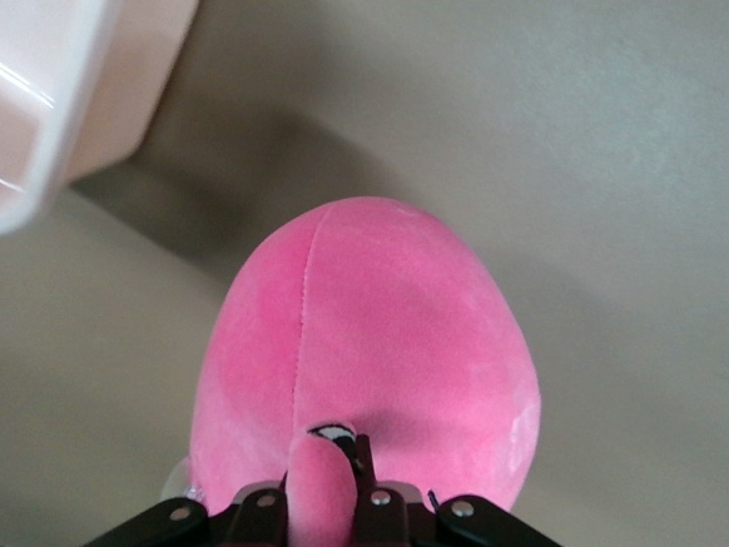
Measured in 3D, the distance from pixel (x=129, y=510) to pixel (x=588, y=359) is 56 cm.
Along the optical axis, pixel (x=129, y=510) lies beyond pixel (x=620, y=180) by 24 cm.
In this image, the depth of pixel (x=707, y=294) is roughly 37 cm.
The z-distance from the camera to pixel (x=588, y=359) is 41 cm.
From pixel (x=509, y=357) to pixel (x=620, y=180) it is 22 cm.
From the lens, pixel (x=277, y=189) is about 40 cm away.
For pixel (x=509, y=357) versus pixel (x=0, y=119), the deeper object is pixel (x=0, y=119).
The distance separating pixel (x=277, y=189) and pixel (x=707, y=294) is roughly 35 cm.
